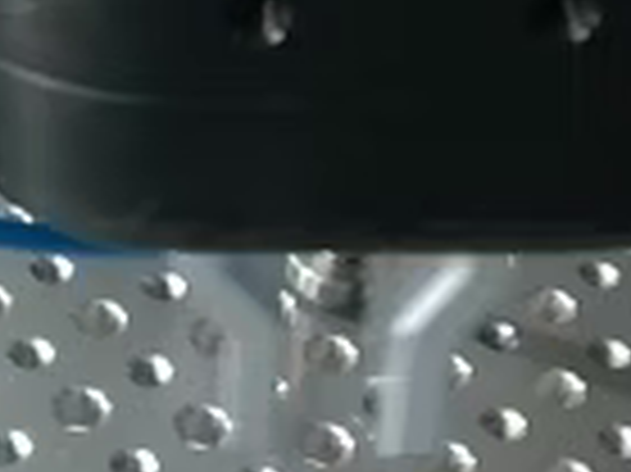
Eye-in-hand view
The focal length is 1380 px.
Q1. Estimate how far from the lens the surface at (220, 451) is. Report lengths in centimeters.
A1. 21.7 centimeters

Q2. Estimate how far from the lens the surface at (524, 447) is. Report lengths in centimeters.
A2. 22.9 centimeters

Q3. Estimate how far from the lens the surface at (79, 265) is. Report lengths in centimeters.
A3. 24.0 centimeters

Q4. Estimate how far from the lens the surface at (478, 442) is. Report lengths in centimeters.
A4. 22.8 centimeters

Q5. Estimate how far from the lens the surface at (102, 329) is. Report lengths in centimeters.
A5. 23.6 centimeters

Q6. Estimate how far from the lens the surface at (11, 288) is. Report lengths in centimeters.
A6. 23.4 centimeters

